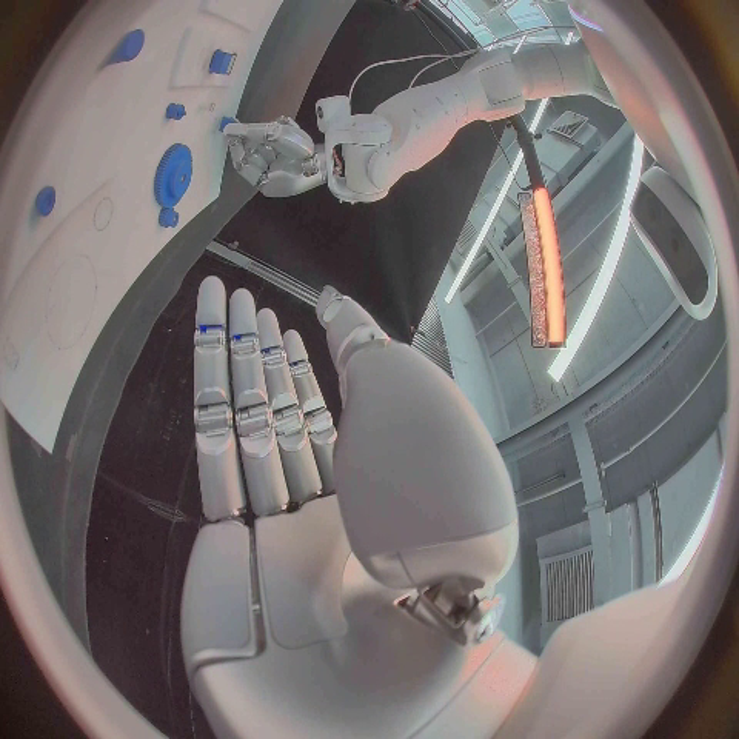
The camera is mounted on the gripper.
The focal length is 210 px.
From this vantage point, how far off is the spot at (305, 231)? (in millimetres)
963
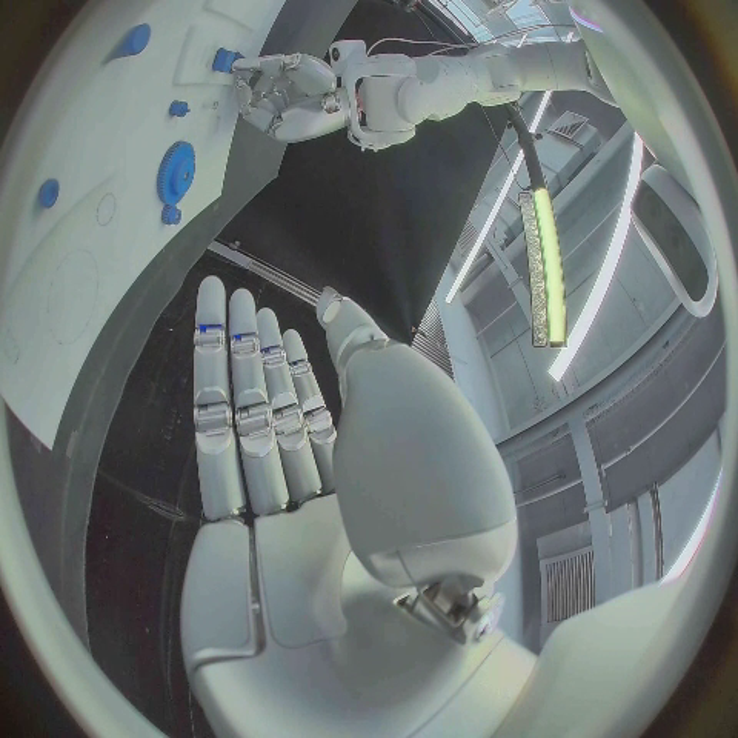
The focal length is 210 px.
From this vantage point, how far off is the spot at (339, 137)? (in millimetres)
769
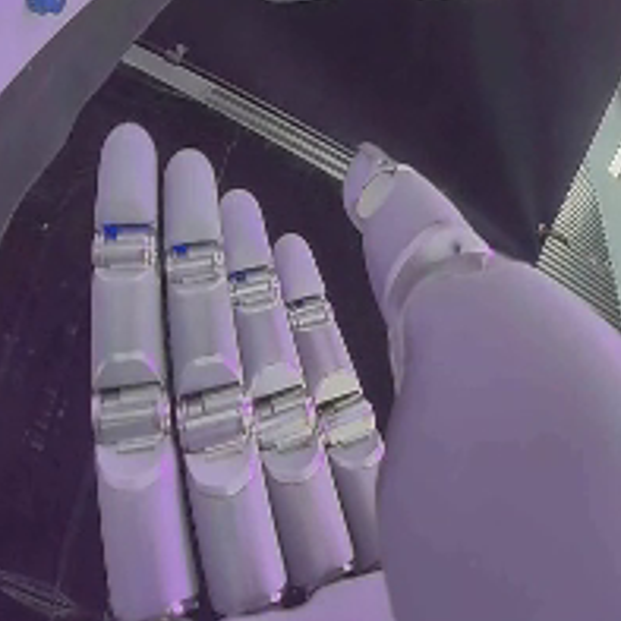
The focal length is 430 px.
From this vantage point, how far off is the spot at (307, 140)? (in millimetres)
1030
